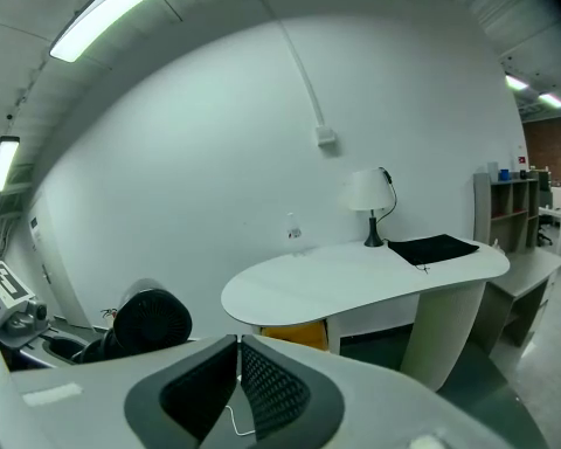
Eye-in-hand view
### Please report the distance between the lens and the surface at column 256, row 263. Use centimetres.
101.4 cm.

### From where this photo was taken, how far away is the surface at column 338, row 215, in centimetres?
96.2 cm.

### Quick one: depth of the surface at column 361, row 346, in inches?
41.5 in.

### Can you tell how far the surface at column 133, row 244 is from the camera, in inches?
40.8 in.

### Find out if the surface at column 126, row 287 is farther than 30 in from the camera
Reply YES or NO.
YES.

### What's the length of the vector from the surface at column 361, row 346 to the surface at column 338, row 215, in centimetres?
92.3 cm.

